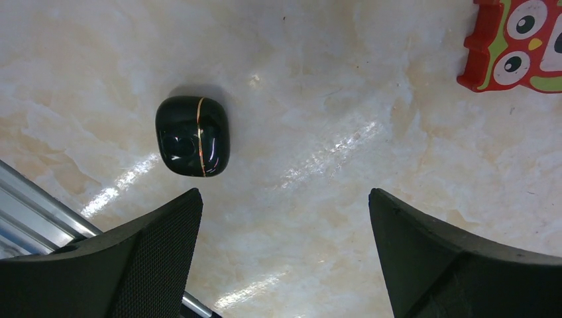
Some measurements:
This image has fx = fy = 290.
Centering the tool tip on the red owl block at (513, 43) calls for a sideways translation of 11.5 centimetres to the right.
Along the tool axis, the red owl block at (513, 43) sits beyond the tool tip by 5.5 centimetres.
